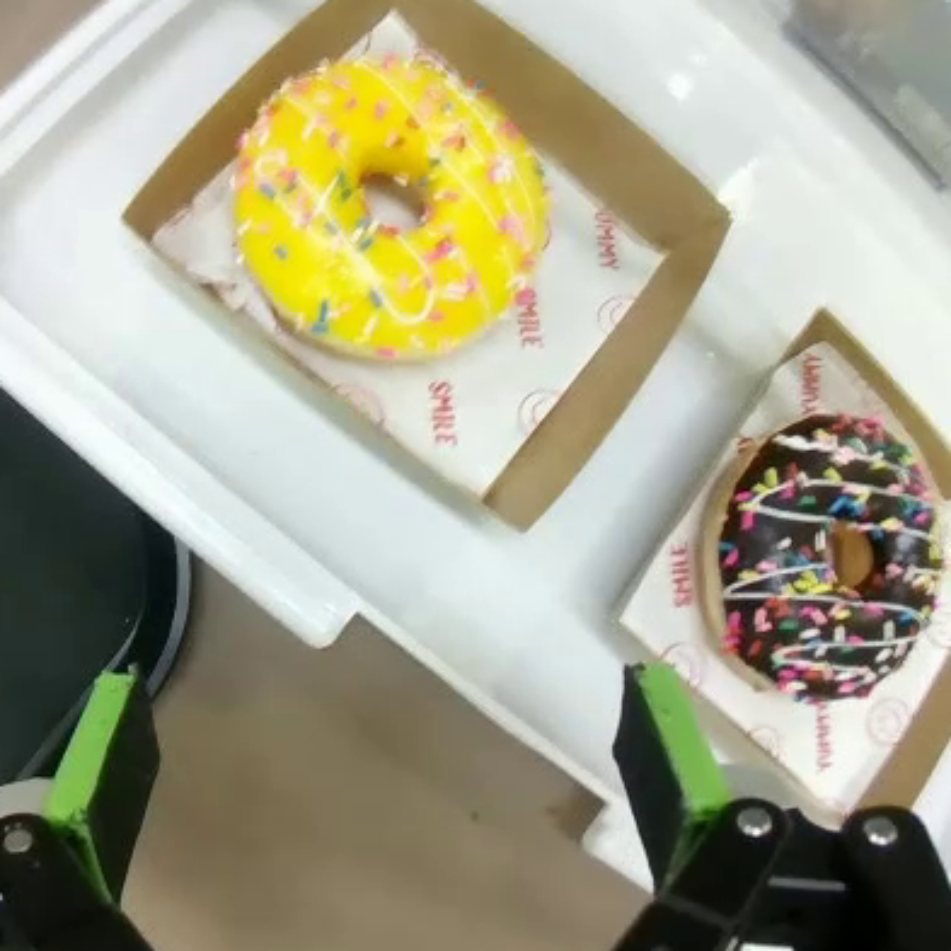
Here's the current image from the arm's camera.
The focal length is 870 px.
Input: How wide must the gripper open to fit around the yellow donut? Measure in centimeters. Answer in a sentence.
Output: Measured across, the yellow donut comes to 9.0 centimetres.
Input: In this picture, how far from the camera is the yellow donut? Measure in centimeters. Answer in a sentence.
Output: The scene depth at the yellow donut is 23.4 centimetres.
Input: How far is the white paper @ column 460, row 410 from the yellow donut @ column 369, row 289? Measure in centimeters. Answer in a sentence.
Output: A straight line from the white paper @ column 460, row 410 to the yellow donut @ column 369, row 289 would be 5.3 centimetres long.
